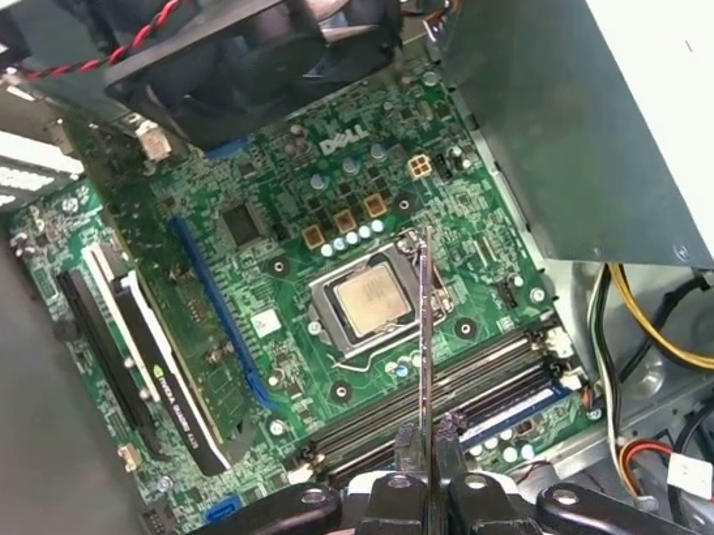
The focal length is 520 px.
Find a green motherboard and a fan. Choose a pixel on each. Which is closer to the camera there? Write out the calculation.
Green motherboard: at (270, 249), depth ≈ 27.8 cm
Fan: at (285, 35), depth ≈ 16.6 cm
Compare the depths: 16.6 < 27.8
Closer: fan
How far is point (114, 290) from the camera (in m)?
0.21
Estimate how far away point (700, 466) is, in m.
0.21
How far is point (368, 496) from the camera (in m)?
0.11
